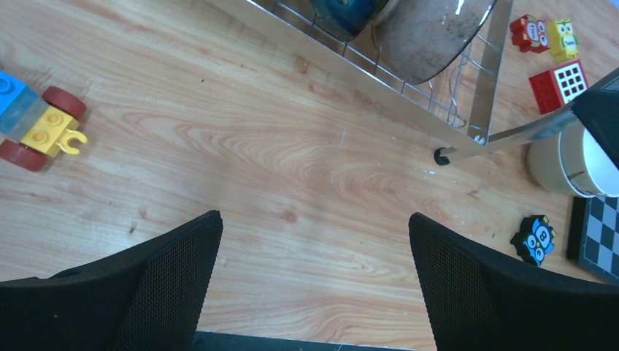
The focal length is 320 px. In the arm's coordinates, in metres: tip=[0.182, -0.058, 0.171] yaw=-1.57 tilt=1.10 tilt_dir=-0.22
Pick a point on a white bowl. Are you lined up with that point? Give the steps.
White bowl: at (592, 171)
Going straight down, the gripper lands at: (244, 225)
Gap right in the image ≈ 0.410 m
Gap up in the image ≈ 0.079 m
Image right, in the arm's axes = (cos(yaw), sin(yaw)) = (cos(-1.57), sin(-1.57)) = (0.001, -1.000)
Image up, in the arm's axes = (-sin(yaw), cos(yaw)) = (1.000, 0.001)
Move = gap right * image right + gap up * image up = 0.410 * (0.001, -1.000) + 0.079 * (1.000, 0.001) = (0.079, -0.410) m
Target = tip + move = (0.182, -0.058) + (0.079, -0.410) = (0.261, -0.468) m
Length of the move = sqrt(0.079^2 + (-0.410)^2) = 0.418 m
Lined up (within 0.02 m)? 0.418 >= 0.02, so no
